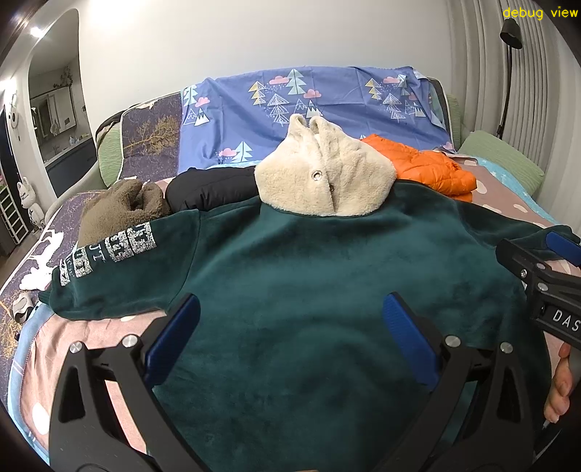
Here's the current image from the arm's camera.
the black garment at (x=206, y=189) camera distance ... 38.6 cm.
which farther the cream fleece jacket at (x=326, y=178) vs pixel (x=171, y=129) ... Pixel (x=171, y=129).
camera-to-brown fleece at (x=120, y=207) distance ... 32.6 cm.
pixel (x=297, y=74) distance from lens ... 92.6 cm.
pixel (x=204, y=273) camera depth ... 31.8 cm.
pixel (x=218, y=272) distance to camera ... 31.9 cm.
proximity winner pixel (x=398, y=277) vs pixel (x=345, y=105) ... Pixel (x=398, y=277).
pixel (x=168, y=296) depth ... 28.9 cm.
